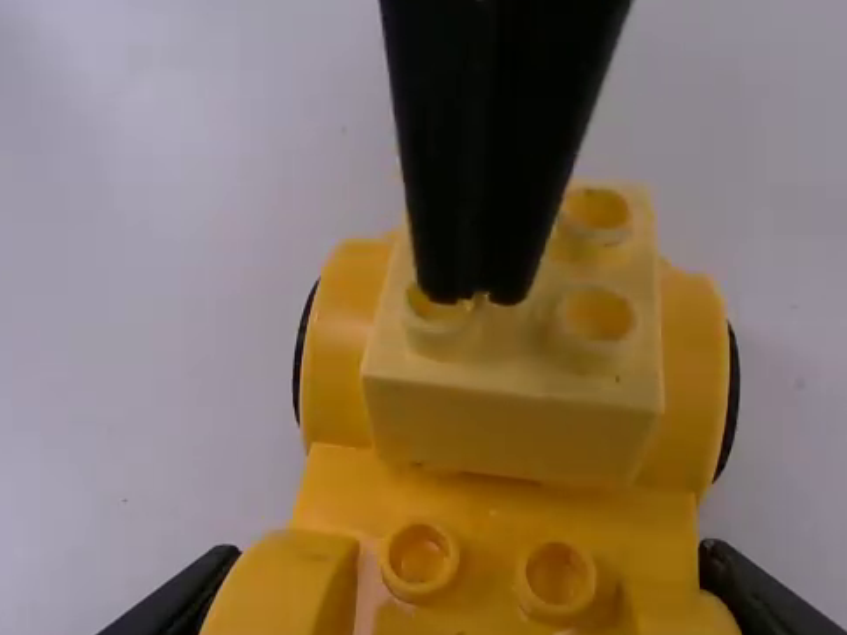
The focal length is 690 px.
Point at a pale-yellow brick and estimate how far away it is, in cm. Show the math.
Pixel: (514, 425)
Edge pixels: (369, 336), (660, 336)
Size in the image = 660 - 369 = 291 px
Real size ≈ 3.2 cm
Distance from the camera = focal length * real size / size in the image = 690 * 3.2 / 291 = 7.6 cm
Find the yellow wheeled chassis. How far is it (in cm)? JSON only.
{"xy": [488, 507], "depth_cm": 8.7}
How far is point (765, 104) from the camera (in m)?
0.158
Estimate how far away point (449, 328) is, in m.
0.071
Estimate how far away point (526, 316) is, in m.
0.075
